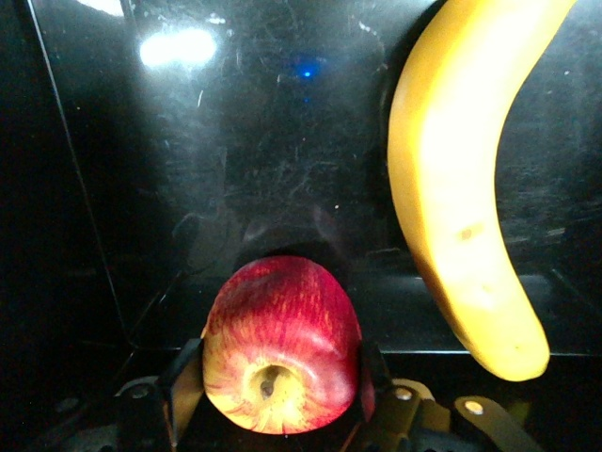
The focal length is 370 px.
Robot gripper fingers open to 10 cm: is the apple at (280, 336) narrow enough to fit between them?
Answer: yes
The apple at (280, 336): which way does the banana at (473, 56) have to move to get there, right or left?
Answer: left
To head to the apple at (280, 336), should the banana at (473, 56) move down or up in the image?
Answer: down
